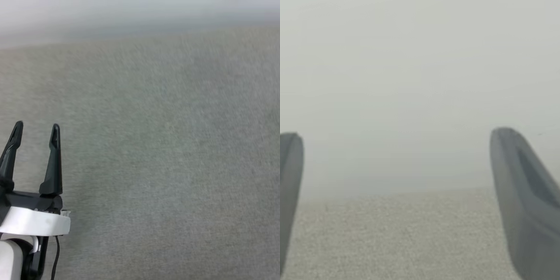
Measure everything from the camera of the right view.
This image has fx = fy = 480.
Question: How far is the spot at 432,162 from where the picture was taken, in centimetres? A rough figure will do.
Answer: 62 cm

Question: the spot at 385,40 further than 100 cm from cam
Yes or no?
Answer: no

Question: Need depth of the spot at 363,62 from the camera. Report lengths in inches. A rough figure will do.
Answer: 21 in

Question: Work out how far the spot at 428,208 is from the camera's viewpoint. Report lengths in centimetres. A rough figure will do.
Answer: 42 cm

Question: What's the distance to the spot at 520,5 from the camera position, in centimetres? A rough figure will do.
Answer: 57 cm

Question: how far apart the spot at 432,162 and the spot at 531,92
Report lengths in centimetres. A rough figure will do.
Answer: 16 cm

